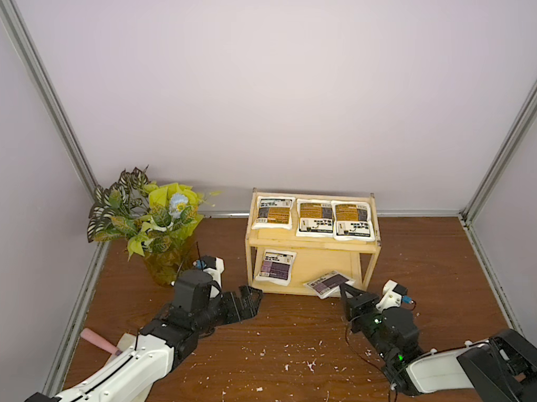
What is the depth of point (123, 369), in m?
0.527
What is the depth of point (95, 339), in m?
0.942
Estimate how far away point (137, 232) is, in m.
0.901
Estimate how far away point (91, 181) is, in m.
1.144
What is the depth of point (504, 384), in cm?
45.9
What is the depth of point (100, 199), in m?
0.944
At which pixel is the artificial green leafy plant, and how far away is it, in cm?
(132, 209), 102.5 cm
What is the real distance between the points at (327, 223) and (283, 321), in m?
0.285
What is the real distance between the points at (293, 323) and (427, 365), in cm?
40.0
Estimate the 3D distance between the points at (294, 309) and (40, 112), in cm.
81.4
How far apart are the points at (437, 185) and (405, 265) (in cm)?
27.5
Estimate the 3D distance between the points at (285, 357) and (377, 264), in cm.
31.7
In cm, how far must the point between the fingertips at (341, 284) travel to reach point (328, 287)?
3.6
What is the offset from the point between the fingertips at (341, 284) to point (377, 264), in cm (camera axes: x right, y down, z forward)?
8.3, -4.9, -0.3
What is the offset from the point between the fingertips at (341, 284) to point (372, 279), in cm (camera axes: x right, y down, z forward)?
8.6, -0.9, 4.3
